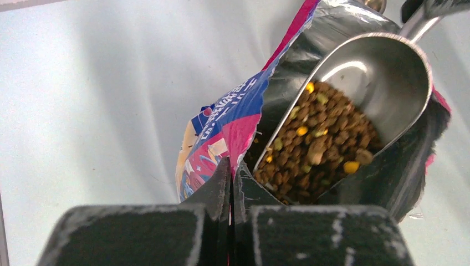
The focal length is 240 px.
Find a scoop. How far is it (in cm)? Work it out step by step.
Position in the image: (376, 67)
Edges: (330, 53), (406, 129)
Span in the image = √((406 − 330)² + (129 − 53)²) = 107 px
Physical span ≈ 7.7 cm
Distance from the camera = focal length × physical span / span in the image = 240 × 7.7 / 107 = 17.3 cm
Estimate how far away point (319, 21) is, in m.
0.176
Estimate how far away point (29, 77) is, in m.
0.422
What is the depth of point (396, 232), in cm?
3.3
